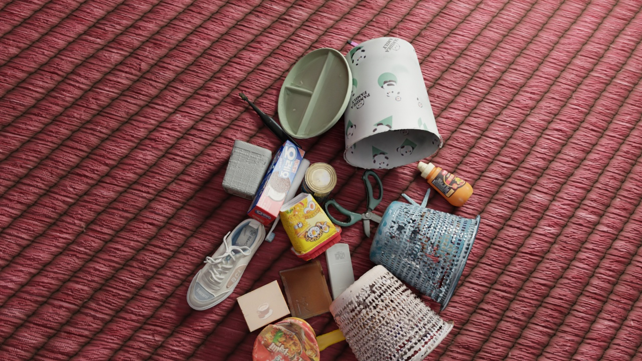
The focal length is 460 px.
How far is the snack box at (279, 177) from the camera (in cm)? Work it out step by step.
Opposite edges: (294, 144), (259, 221)
True size across the line of sight ≈ 19.8 cm
Apparent size = sqrt((294 - 259)^2 + (221 - 144)^2) = 85 px
Depth = focal length * true size / apparent size = 460 * 19.8 / 85 = 107.2 cm
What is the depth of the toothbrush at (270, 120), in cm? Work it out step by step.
Opposite edges: (242, 93), (295, 145)
True size across the line of sight ≈ 18.5 cm
Apparent size = sqrt((295 - 242)^2 + (145 - 93)^2) = 74 px
Depth = focal length * true size / apparent size = 460 * 18.5 / 74 = 115.0 cm
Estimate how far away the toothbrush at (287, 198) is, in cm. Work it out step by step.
Opposite edges: (307, 159), (268, 242)
True size across the line of sight ≈ 22.1 cm
Apparent size = sqrt((307 - 268)^2 + (242 - 159)^2) = 92 px
Depth = focal length * true size / apparent size = 460 * 22.1 / 92 = 110.5 cm
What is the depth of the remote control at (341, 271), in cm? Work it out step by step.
Opposite edges: (335, 243), (343, 291)
True size across the line of sight ≈ 11.4 cm
Apparent size = sqrt((343 - 335)^2 + (291 - 243)^2) = 49 px
Depth = focal length * true size / apparent size = 460 * 11.4 / 49 = 107.0 cm
